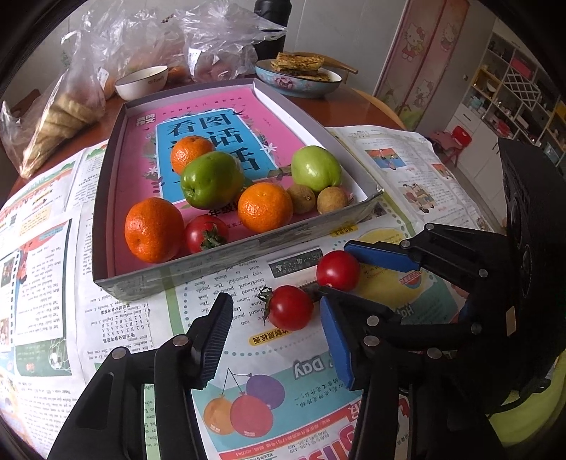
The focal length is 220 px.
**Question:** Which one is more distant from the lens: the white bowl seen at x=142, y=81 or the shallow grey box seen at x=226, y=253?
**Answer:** The white bowl

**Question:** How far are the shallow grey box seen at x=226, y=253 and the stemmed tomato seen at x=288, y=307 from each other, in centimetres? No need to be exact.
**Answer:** 5 cm

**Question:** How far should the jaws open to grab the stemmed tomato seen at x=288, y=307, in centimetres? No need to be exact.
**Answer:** 3 cm

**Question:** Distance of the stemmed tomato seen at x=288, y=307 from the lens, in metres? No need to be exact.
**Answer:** 0.12 m

